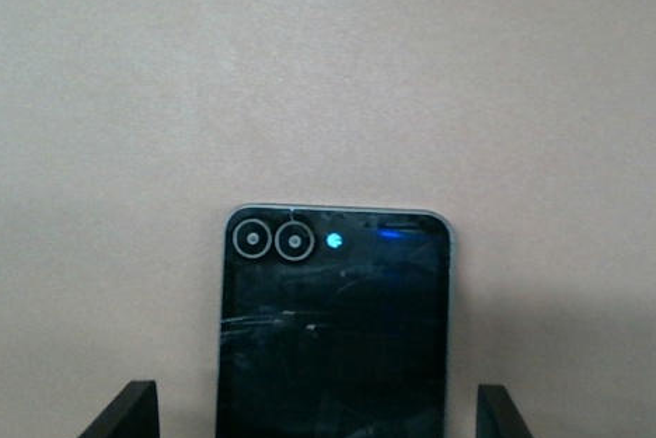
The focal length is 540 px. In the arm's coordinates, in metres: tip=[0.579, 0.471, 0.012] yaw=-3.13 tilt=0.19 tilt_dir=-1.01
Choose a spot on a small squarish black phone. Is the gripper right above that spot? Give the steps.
Small squarish black phone: at (334, 346)
Going straight down, the gripper lands at: (325, 391)
Gap right in the picture: about 0.003 m
Gap up in the picture: about 0.014 m
Picture right, in the arm's axes = (cos(yaw), sin(yaw)) = (cos(-3.13), sin(-3.13)) = (-1.000, -0.012)
Picture up, in the arm's axes = (-sin(yaw), cos(yaw)) = (0.012, -1.000)
Move = gap right * picture right + gap up * picture up = 0.003 * (-1.000, -0.012) + 0.014 * (0.012, -1.000) = (-0.003, -0.014) m
New position = tip + move = (0.579, 0.471) + (-0.003, -0.014) = (0.576, 0.457) m
Length of the move = sqrt((-0.003)^2 + (-0.014)^2) = 0.014 m
Lined up (within 0.02 m)? 0.014 < 0.02, so yes
